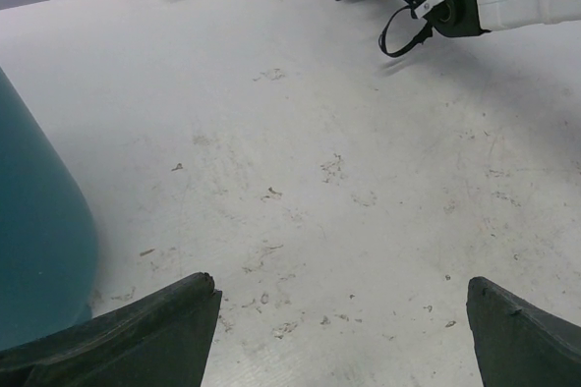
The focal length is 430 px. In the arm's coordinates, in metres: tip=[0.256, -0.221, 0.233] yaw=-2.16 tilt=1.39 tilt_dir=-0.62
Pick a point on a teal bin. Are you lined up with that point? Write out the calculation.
Teal bin: pixel (17, 224)
Going straight down, the gripper lands at: (304, 386)
Gap right in the picture ≈ -0.164 m
Gap up in the picture ≈ 0.054 m
Picture right, in the arm's axes = (cos(yaw), sin(yaw)) = (cos(-2.16), sin(-2.16)) = (-0.556, -0.831)
Picture up, in the arm's axes = (-sin(yaw), cos(yaw)) = (0.831, -0.556)
Move = gap right · picture right + gap up · picture up = -0.164 · (-0.556, -0.831) + 0.054 · (0.831, -0.556) = (0.136, 0.106) m
New position = tip + move = (0.256, -0.221) + (0.136, 0.106) = (0.392, -0.115) m
Distance to move = √(0.136² + 0.106²) = 0.172 m
Lined up (within 0.02 m)? 0.172 ≥ 0.02, so no
